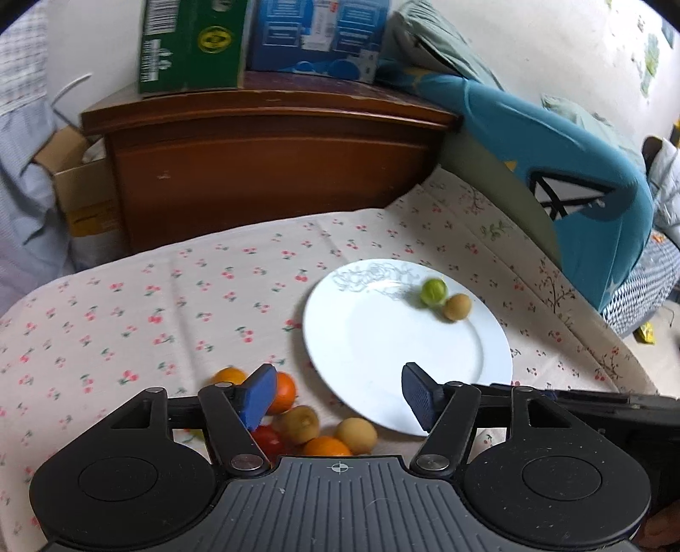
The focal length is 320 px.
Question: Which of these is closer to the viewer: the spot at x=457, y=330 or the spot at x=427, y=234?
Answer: the spot at x=457, y=330

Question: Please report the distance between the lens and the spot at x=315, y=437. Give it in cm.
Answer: ~19.8 cm

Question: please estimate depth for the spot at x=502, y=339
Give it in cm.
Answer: ~30.0 cm

